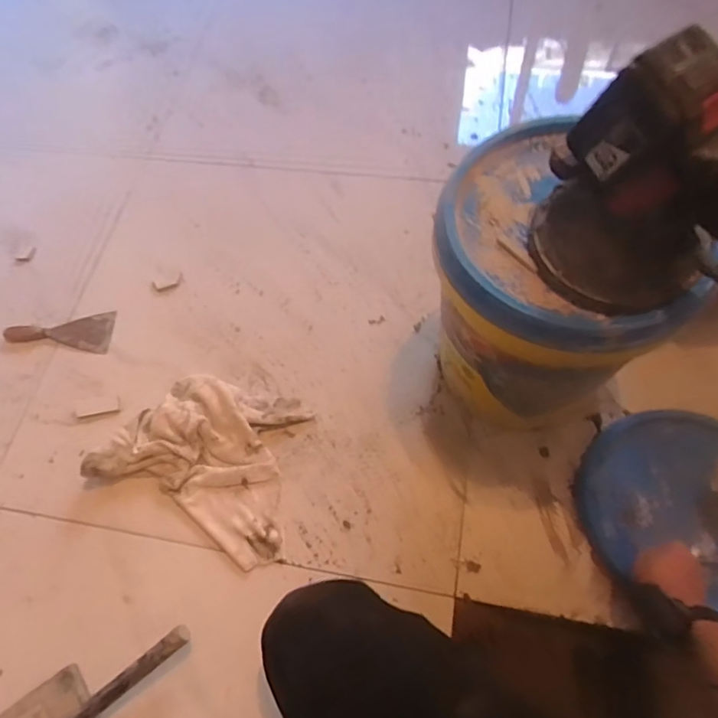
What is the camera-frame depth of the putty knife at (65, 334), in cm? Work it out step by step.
Edge pixels: (3, 337), (115, 320)
Real size across the line of sight ~ 22.2 cm
Apparent size = sqrt((115 - 3)**2 + (337 - 320)**2) = 113 px
Focal length ~ 510 px
Distance from the camera = focal length * real size / apparent size = 510 * 22.2 / 113 = 100.2 cm
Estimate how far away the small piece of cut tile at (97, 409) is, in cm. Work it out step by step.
Edge pixels: (74, 411), (119, 402)
Real size across the line of sight ~ 8.5 cm
Apparent size = sqrt((119 - 74)**2 + (411 - 402)**2) = 46 px
Distance from the camera = focal length * real size / apparent size = 510 * 8.5 / 46 = 94.2 cm
